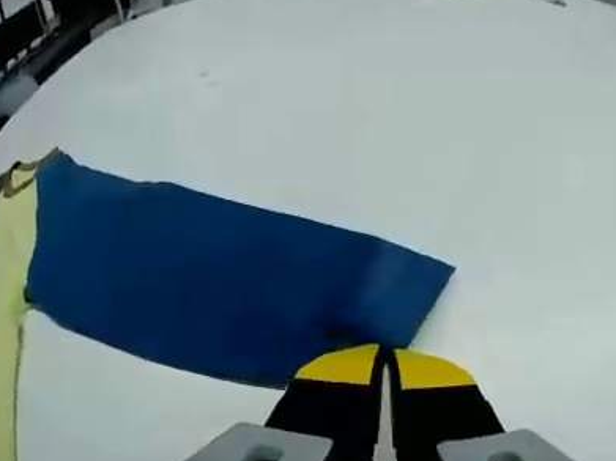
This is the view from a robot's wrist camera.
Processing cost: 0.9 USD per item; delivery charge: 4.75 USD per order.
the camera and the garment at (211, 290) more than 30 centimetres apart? no
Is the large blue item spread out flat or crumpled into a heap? Spread out flat
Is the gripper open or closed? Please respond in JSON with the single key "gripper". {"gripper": "closed"}
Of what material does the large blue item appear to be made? It appears to be made of fabric.
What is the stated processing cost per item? The stated processing cost is 0.9 USD per item.
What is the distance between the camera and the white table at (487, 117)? approx. 22.7 centimetres
